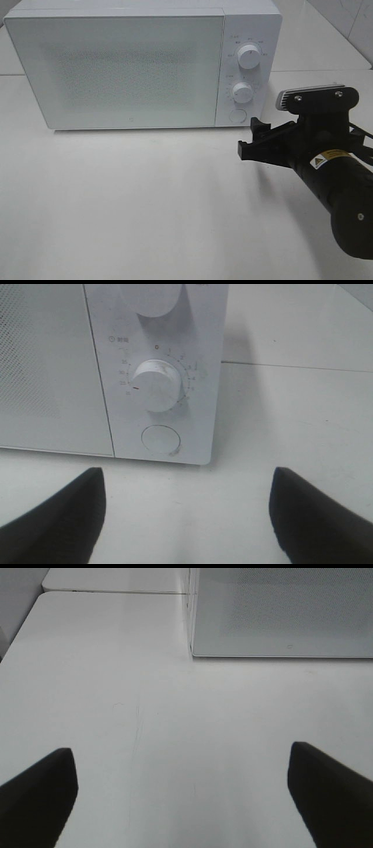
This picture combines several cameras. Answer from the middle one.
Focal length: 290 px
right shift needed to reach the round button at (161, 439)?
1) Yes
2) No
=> 2
